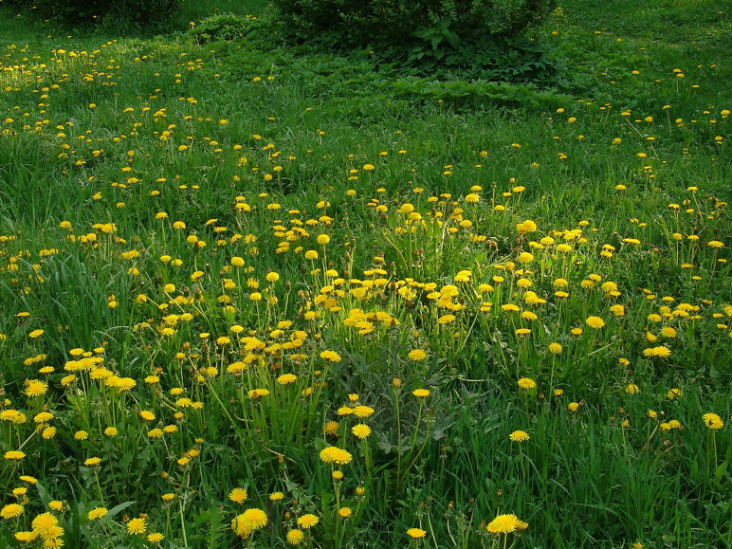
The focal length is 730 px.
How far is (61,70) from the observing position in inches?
300

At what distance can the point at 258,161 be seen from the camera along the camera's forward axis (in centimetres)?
498

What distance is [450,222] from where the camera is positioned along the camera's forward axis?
4009 millimetres

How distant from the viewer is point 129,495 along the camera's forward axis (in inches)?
91.1

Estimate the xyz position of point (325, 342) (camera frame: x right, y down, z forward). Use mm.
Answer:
(-156, 262, 2805)

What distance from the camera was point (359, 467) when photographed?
2.39 m

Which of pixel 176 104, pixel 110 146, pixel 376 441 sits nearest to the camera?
pixel 376 441

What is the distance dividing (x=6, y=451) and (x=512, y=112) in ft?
17.0

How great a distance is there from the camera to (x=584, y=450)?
8.04ft

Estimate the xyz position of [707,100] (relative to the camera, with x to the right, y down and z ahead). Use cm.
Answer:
(302, -154, 677)

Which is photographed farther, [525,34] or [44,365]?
[525,34]

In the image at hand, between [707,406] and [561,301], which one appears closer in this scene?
[707,406]

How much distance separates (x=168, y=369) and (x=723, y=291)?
2.56 m

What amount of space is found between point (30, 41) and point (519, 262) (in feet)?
29.7

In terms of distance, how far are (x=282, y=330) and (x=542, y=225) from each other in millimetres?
1960

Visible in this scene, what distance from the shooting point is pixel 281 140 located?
5499 mm

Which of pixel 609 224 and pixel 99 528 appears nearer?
pixel 99 528

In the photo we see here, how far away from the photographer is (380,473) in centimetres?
245

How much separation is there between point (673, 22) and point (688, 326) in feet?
30.3

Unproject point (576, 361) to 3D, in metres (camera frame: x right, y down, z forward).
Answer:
(0.81, 0.34, 2.91)

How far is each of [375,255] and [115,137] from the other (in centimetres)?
276

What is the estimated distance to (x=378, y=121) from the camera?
6.20 m

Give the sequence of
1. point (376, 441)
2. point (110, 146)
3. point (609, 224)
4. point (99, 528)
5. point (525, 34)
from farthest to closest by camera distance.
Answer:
1. point (525, 34)
2. point (110, 146)
3. point (609, 224)
4. point (376, 441)
5. point (99, 528)
